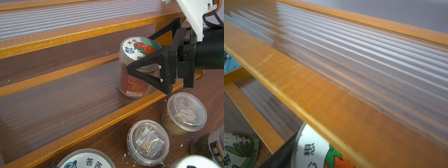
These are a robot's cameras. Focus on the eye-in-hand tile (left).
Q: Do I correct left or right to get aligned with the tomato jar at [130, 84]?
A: right
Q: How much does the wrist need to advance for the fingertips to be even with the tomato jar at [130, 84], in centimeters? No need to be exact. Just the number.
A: 17
